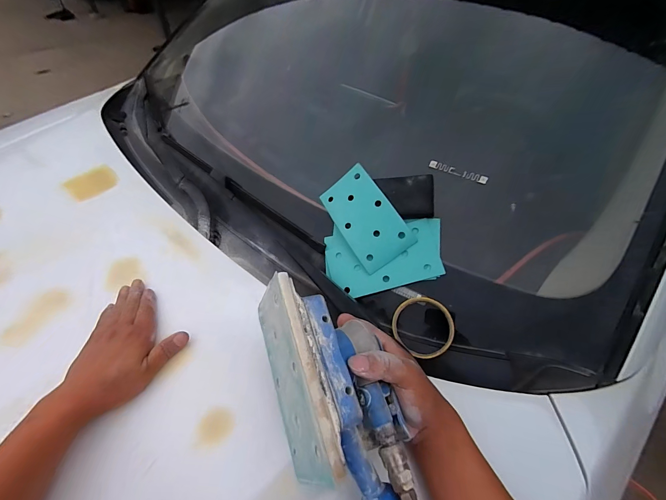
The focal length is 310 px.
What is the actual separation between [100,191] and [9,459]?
1.845ft

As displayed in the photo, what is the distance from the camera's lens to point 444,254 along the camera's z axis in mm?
1061

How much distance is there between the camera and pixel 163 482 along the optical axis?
0.34 metres

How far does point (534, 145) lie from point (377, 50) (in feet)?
2.12

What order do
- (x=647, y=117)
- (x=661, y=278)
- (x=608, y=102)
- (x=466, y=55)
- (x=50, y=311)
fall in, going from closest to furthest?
(x=661, y=278), (x=50, y=311), (x=647, y=117), (x=608, y=102), (x=466, y=55)

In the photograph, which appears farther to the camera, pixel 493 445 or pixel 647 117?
pixel 647 117

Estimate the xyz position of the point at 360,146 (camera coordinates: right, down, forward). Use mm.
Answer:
(112, -418, 1247)

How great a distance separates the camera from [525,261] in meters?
0.55

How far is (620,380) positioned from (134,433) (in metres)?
0.65

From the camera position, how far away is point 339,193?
580mm

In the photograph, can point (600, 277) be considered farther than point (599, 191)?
No

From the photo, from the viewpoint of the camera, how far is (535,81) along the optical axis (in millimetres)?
832

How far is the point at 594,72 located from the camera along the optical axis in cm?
70.3

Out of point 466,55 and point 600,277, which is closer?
point 600,277

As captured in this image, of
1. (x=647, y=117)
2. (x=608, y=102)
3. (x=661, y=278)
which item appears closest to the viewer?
(x=661, y=278)

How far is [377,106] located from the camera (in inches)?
45.57

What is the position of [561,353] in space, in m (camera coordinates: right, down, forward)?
(0.342, 0.155, 0.464)

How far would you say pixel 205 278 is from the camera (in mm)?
535

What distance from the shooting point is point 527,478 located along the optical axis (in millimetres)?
417

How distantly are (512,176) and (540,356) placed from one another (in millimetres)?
600

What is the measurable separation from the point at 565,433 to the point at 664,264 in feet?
0.97

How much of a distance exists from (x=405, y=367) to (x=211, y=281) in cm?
37.0

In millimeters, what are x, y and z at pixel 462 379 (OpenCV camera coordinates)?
(211, 211, 503)
